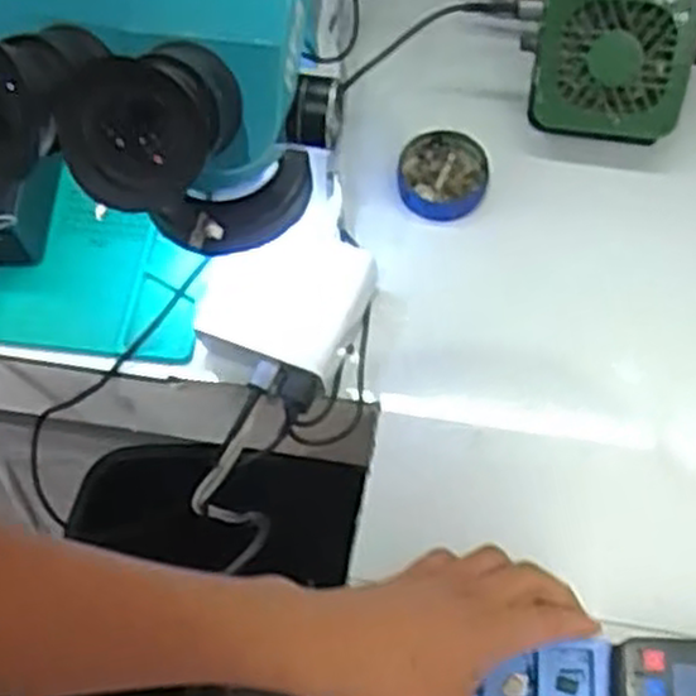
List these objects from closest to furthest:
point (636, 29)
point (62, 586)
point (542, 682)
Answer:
point (62, 586), point (542, 682), point (636, 29)

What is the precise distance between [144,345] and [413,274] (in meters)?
0.187

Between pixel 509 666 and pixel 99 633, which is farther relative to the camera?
pixel 509 666

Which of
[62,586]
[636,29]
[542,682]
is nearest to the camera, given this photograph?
[62,586]

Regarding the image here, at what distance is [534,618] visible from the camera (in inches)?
18.38

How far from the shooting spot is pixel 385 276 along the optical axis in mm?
641

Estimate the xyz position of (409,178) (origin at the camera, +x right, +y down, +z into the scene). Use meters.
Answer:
(0.043, -0.117, 0.665)

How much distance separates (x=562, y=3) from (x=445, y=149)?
0.116m

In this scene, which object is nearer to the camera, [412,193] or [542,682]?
[542,682]

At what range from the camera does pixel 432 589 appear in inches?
18.04

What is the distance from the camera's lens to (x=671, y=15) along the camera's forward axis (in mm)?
589

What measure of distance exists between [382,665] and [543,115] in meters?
0.391

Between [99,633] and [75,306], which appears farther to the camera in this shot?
[75,306]

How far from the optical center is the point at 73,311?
0.630 meters

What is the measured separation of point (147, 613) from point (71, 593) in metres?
0.032

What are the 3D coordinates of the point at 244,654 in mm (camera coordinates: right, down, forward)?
(-45, 133, 397)

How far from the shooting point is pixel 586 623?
495 mm

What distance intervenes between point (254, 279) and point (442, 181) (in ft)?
0.491

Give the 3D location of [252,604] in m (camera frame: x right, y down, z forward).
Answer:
(-0.043, 0.114, 0.408)

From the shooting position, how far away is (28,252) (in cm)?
64.7

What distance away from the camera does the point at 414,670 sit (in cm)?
41.2

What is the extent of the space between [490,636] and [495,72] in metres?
0.415

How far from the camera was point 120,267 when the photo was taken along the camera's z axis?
0.646 meters
